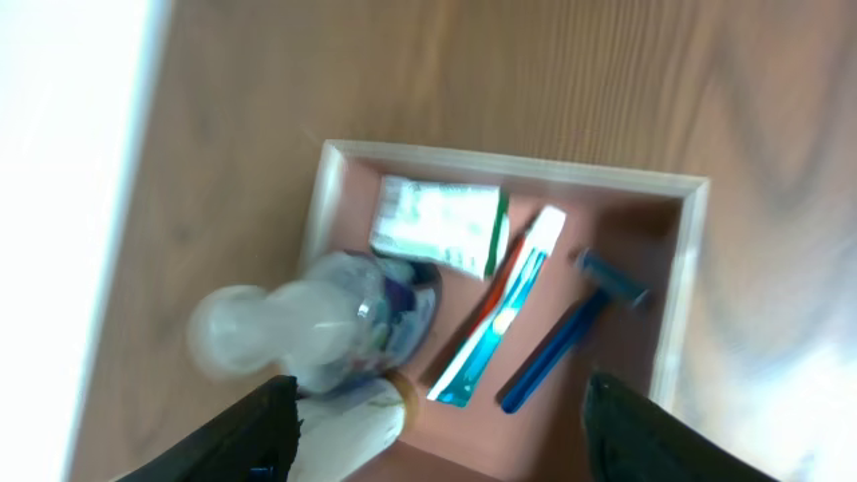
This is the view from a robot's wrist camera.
How far sideways must you move the gripper to be aligned with the blue razor located at (569, 340) in mm? Answer in JSON. Use signs: + is left.

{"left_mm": -89}

In a straight line, how far is the toothbrush located at (498, 326) from the fingertips in mm? Answer in JSON.

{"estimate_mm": 198}

For the next grasp on the container located at (686, 289), shift left or shift right? Answer in JSON.

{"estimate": "right"}

Is the green-and-white packet located at (439, 224) beyond where the jaws end up after a 410 millimeters advance along their pointing direction? Answer in JSON.

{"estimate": false}

Tell me the sideways distance I'd have to cover to line up with the green-and-white packet located at (439, 224). (Unit: mm) Answer in JSON. Count left as positive.

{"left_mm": -6}

Work out how far the blue razor located at (569, 340) is from the camera's viewpoint. (Unit: mm) Answer in JSON.

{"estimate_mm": 278}

Robot self-check: advance 200 millimeters in gripper direction; still short of the container located at (686, 289)? Answer in JSON.

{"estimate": false}

